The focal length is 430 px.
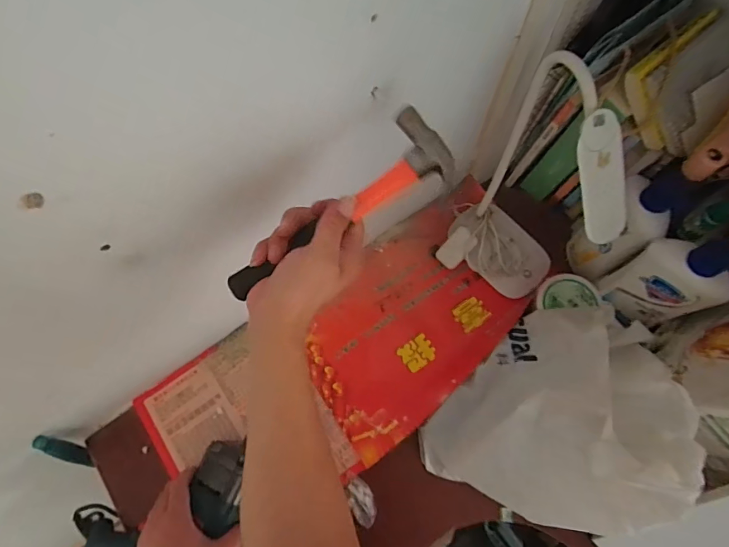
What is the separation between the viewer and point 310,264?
357 millimetres

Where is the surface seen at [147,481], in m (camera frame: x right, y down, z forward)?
(-0.306, 0.295, 0.614)

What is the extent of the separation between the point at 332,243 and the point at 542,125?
409 mm

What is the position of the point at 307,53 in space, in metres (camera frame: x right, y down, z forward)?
(-0.052, -0.202, 0.398)

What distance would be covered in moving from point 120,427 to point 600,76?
79.5 cm

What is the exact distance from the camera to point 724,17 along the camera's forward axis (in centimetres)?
51.2

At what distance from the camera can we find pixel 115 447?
0.624m

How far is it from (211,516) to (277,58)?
1.713ft

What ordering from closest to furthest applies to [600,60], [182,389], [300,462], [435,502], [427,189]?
[300,462] < [600,60] < [435,502] < [182,389] < [427,189]

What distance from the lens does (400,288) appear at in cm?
70.2

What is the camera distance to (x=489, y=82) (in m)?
0.547

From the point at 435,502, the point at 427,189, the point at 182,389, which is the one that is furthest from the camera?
the point at 427,189

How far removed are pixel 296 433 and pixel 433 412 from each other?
29.0 centimetres

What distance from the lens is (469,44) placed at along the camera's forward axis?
501mm

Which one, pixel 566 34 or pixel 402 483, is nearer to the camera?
pixel 566 34

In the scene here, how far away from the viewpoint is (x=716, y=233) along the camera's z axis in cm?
52.5

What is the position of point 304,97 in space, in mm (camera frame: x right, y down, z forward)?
(-57, -167, 412)

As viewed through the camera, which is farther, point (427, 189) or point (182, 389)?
point (427, 189)

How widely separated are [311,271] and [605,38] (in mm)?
430

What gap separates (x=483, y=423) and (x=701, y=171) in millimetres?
386

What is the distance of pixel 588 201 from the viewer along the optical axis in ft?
1.508

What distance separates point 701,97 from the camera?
1.696 feet

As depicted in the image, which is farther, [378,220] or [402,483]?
[378,220]
